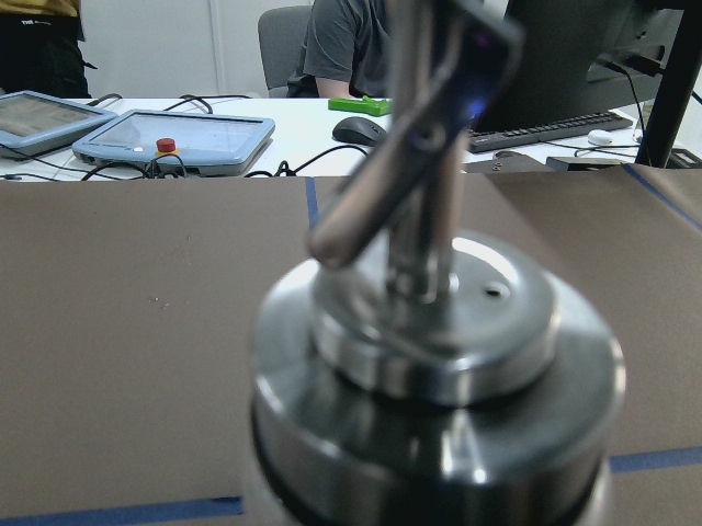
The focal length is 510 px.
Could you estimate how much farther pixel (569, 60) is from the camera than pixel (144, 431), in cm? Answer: 36.0 cm
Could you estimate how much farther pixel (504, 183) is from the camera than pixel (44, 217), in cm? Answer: 10.9 cm
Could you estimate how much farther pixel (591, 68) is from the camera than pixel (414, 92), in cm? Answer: 57.9 cm
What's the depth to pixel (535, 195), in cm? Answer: 57.6 cm
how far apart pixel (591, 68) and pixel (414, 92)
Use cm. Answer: 69.5 cm
